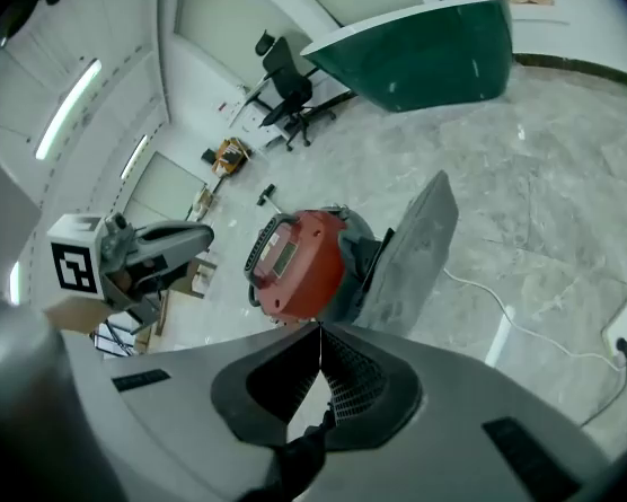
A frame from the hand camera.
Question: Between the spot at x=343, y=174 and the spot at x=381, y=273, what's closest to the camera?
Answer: spot at x=381, y=273

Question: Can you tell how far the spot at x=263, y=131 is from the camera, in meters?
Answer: 2.019

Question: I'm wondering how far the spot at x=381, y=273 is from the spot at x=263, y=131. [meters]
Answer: 2.622

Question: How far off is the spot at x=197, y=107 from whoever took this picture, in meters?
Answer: 2.602

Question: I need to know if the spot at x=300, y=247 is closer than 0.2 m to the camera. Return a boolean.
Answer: False

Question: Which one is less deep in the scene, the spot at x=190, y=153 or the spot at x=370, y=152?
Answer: spot at x=370, y=152

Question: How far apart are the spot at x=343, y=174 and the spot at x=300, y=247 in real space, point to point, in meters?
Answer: 0.897

